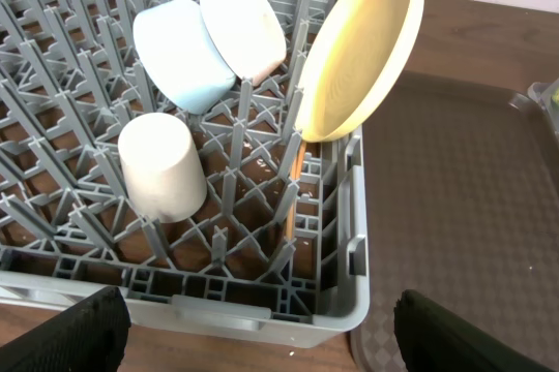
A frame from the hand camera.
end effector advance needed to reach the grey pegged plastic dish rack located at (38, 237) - 0.174 m
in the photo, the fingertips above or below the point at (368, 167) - below
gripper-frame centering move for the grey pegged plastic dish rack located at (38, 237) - left 0.197 m, down 0.098 m
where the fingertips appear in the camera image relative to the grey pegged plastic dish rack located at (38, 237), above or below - below
